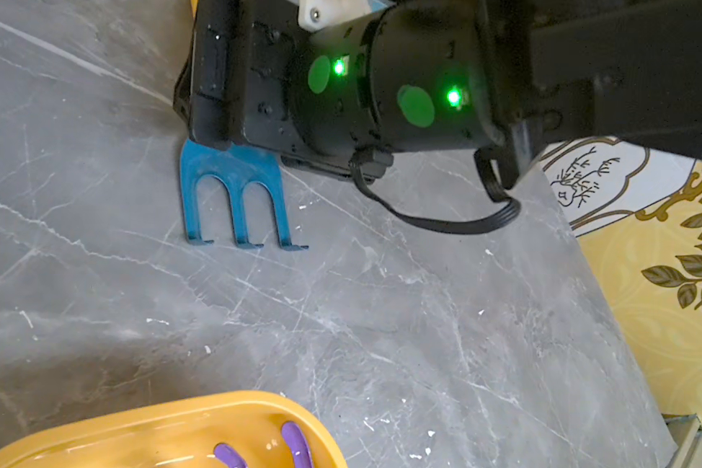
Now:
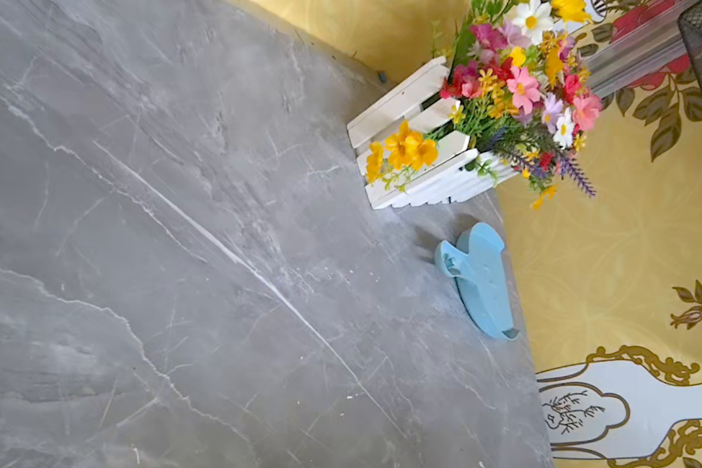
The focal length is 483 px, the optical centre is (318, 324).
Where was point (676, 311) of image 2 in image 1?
hidden
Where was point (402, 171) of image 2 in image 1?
out of view
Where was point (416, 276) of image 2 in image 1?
hidden
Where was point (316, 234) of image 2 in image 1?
hidden
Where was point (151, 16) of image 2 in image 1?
out of view
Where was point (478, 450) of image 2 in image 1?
[480, 237]
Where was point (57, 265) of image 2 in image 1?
out of view
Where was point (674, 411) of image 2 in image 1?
hidden
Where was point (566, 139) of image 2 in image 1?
out of view
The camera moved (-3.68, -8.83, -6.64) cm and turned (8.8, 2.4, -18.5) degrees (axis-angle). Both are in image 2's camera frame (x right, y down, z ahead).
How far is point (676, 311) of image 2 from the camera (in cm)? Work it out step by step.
Match in image 1: hidden, so can't triangulate
Depth by eye: about 62.5 cm
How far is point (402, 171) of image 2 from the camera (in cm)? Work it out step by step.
Match in image 1: out of view, so can't triangulate
Depth by eye: about 42.9 cm
